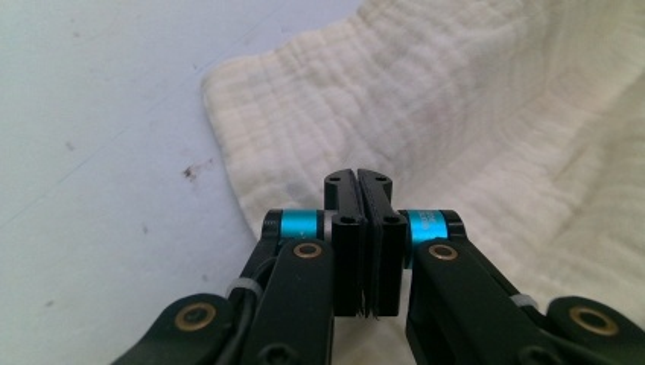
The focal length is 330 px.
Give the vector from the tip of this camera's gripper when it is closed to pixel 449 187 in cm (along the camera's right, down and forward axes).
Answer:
(3.4, -0.6, 0.0)

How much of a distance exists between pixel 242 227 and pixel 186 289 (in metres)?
0.03

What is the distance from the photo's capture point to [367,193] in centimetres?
8.9

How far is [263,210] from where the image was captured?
0.361 ft

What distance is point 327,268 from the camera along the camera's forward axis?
66 millimetres

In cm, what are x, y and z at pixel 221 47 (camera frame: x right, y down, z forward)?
(-5.1, -6.8, 16.7)

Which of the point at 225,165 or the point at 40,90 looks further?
the point at 40,90

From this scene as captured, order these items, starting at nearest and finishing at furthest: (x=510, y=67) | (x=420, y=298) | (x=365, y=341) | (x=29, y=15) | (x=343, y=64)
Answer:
(x=420, y=298), (x=365, y=341), (x=510, y=67), (x=343, y=64), (x=29, y=15)

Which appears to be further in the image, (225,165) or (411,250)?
(225,165)

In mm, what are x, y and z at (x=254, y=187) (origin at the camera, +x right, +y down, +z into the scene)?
(-24, 2, 117)

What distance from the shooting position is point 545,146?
0.12 m

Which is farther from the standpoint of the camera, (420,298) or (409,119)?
(409,119)

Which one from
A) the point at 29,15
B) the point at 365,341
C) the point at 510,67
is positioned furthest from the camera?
the point at 29,15

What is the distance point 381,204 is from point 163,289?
0.09 metres

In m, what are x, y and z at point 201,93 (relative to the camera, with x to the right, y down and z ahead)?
(-0.057, -0.042, 0.155)

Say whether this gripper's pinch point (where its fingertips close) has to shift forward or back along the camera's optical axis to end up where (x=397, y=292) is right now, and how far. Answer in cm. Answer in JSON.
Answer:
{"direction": "back", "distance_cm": 3.5}

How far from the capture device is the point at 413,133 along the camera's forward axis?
0.368ft

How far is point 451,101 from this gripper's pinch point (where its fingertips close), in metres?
0.05

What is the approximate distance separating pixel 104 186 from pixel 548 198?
16.6 centimetres

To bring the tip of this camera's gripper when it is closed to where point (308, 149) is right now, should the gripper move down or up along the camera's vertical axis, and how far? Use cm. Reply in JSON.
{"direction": "up", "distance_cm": 1.9}

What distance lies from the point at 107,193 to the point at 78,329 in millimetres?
51

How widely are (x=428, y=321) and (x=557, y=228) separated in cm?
5.9

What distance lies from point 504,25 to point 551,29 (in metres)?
0.02

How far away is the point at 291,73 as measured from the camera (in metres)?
0.15

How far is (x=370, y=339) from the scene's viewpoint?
9.6 centimetres

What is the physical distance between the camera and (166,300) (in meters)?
0.12

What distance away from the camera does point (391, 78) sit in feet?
0.42
